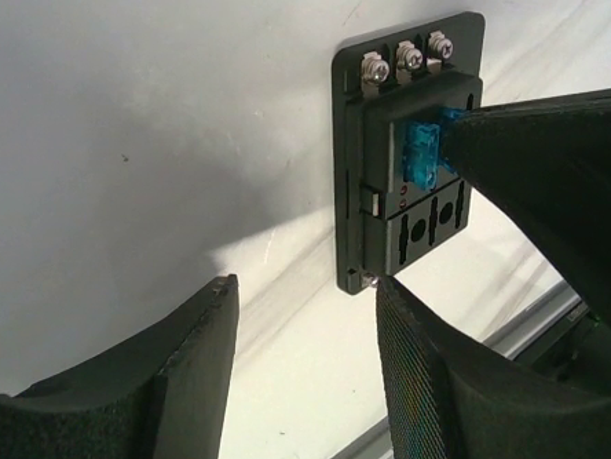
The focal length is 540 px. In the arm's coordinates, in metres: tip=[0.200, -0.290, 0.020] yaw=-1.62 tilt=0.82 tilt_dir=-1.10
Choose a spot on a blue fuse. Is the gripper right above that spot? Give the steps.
Blue fuse: pixel (421, 135)
Where the gripper would land: (253, 261)
Gap right in the picture ≈ 0.042 m
Gap up in the picture ≈ 0.034 m
Picture right, in the arm's axes = (cos(yaw), sin(yaw)) = (cos(-1.62), sin(-1.62)) = (-0.049, -0.999)
Picture up, in the arm's axes = (-sin(yaw), cos(yaw)) = (0.999, -0.049)
Move = gap right · picture right + gap up · picture up = 0.042 · (-0.049, -0.999) + 0.034 · (0.999, -0.049) = (0.032, -0.044) m
Target = tip + move = (0.200, -0.290) + (0.032, -0.044) = (0.232, -0.334) m
Distance to move = √(0.032² + (-0.044)²) = 0.054 m
Lined up (within 0.02 m)? 0.054 ≥ 0.02, so no
